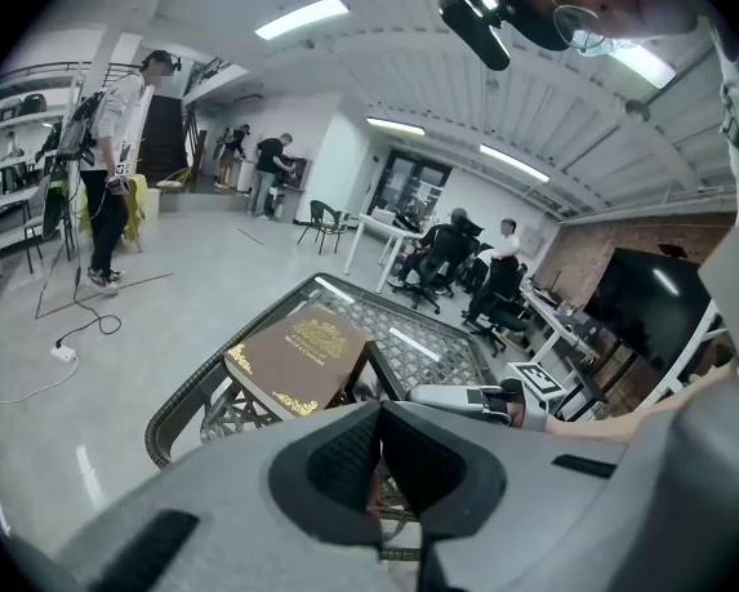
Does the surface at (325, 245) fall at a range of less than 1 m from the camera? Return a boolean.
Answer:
False
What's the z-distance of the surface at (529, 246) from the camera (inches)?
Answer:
It's 145.4 in away.
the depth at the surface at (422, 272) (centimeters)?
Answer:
It's roughly 215.8 cm from the lens.
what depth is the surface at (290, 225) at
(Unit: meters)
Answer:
Somewhere near 3.554 m.
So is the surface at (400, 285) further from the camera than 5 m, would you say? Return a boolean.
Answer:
False
